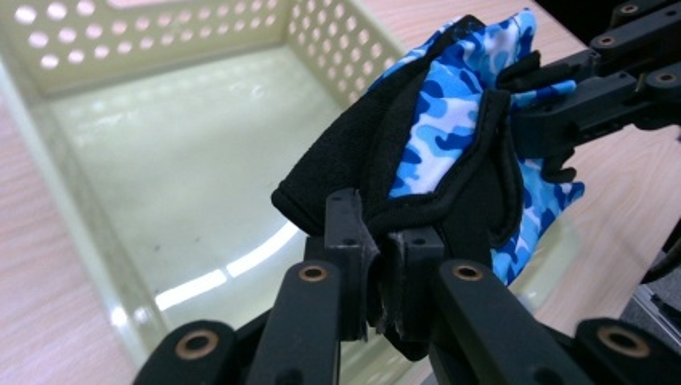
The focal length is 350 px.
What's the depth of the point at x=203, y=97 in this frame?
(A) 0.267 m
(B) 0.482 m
A
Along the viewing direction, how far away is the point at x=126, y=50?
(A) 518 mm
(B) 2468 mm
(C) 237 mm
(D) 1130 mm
C
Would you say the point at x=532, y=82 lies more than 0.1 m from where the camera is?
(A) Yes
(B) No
A
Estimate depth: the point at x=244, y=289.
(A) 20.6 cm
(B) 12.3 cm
A
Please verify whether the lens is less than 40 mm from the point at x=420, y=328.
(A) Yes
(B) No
B
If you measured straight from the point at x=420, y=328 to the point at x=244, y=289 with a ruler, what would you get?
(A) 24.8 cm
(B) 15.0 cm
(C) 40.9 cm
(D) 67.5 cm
B
